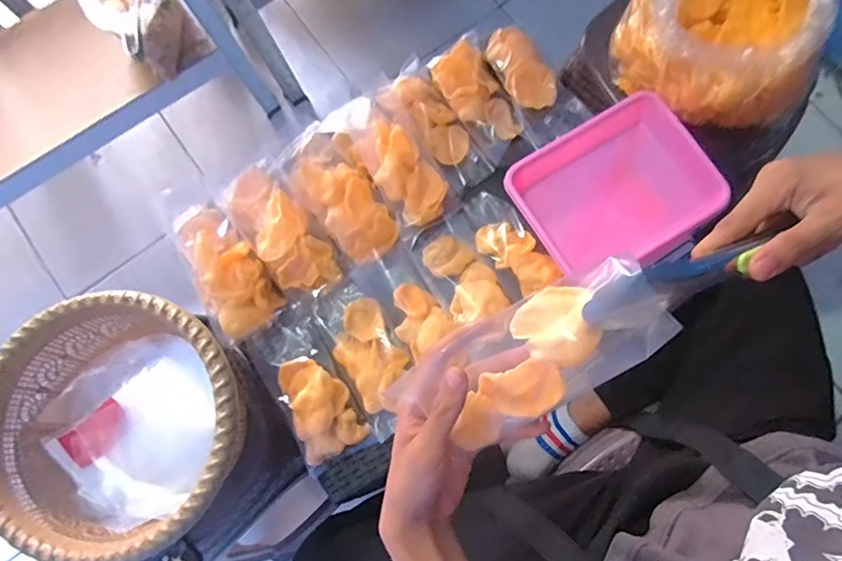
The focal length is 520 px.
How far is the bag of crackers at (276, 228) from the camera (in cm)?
66.5
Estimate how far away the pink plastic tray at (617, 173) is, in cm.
64.8
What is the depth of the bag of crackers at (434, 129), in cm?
69.5
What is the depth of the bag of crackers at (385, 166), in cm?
66.9
